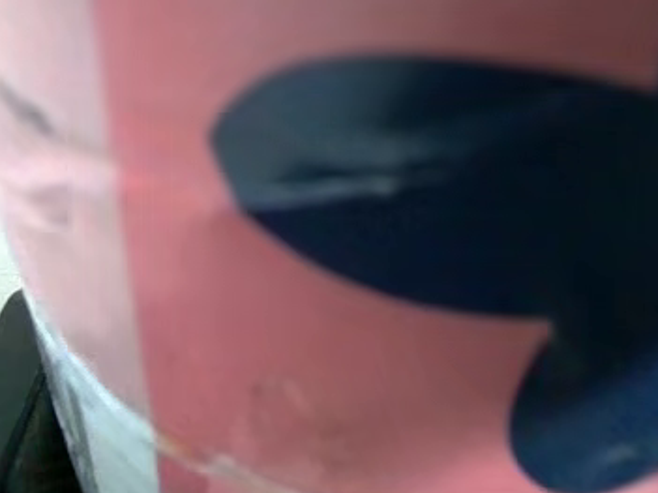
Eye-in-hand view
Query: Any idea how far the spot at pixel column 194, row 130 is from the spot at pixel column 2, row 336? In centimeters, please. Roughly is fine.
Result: 3 cm.
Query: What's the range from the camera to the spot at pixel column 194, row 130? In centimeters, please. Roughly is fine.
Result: 5 cm.
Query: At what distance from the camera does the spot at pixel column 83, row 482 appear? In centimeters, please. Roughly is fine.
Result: 7 cm.
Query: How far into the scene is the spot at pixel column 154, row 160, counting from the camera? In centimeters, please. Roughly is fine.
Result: 6 cm.
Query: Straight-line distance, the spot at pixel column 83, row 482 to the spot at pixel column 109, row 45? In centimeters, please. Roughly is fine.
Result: 4 cm.
